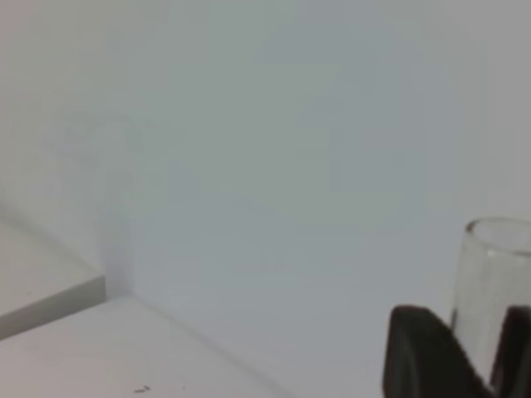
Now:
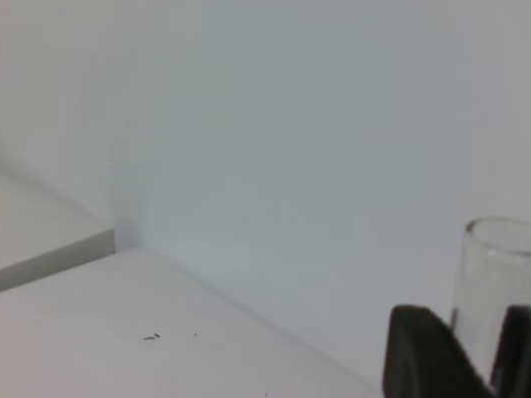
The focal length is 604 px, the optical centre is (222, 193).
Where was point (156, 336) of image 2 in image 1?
[146, 389]
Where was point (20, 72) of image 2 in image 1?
[15, 123]
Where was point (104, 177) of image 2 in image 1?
[95, 225]
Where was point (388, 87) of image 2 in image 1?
[365, 158]
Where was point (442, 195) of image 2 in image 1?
[417, 260]
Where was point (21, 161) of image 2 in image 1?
[14, 206]
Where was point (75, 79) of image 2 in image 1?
[69, 132]
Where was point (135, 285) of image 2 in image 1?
[126, 335]
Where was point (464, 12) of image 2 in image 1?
[433, 96]
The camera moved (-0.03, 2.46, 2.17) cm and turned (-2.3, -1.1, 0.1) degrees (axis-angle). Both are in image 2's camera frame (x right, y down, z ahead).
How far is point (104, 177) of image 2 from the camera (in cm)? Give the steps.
Same point in image 1: (95, 225)
Lens distortion: small
Corrected for the turn = (95, 225) rotated by (2.3, 1.1, -0.1) degrees = (107, 201)
Shift in y = 201 − 177 = 24 px
Pixels from centre = 201 − 193 = 8 px
Depth = (focal length × move down − pixels from centre × move ahead) / shift = (604 × 2.46 − 8 × 2.17) / 24 = (1485.84 − 17.36) / 24 = 1468.48 / 24 = 61.2 cm
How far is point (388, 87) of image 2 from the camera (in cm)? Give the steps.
Same point in image 1: (365, 158)
Lens distortion: small
Corrected for the turn = (365, 158) rotated by (2.3, 1.1, -0.1) degrees = (378, 133)
Shift in y = 133 − 87 = 46 px
Pixels from centre = 133 − 193 = -60 px
Depth = (focal length × move down − pixels from centre × move ahead) / shift = (604 × 2.46 − (-60) × 2.17) / 46 = (1485.84 − (-130.2)) / 46 = 1616.04 / 46 = 35.1 cm
